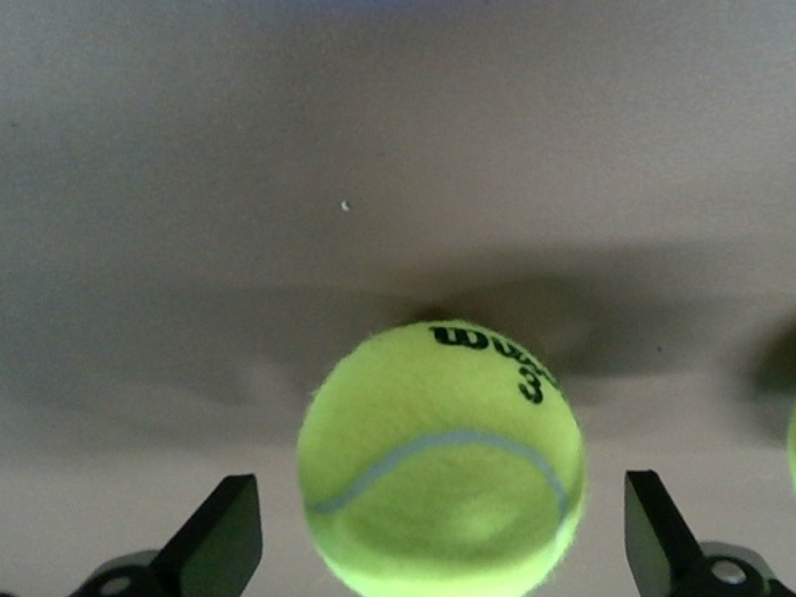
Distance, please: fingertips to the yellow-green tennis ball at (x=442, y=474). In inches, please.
1.9 in
